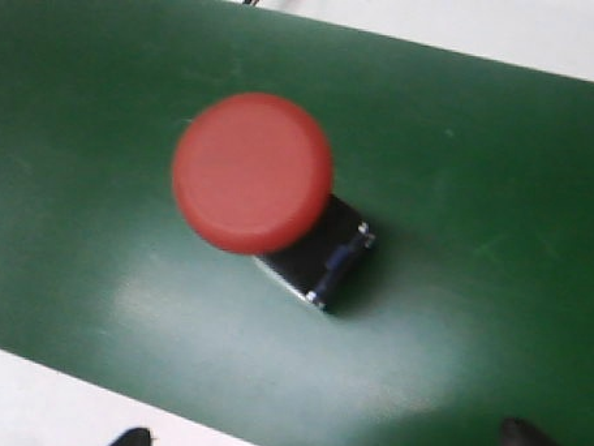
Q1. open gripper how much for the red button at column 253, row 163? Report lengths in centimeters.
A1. 3.4

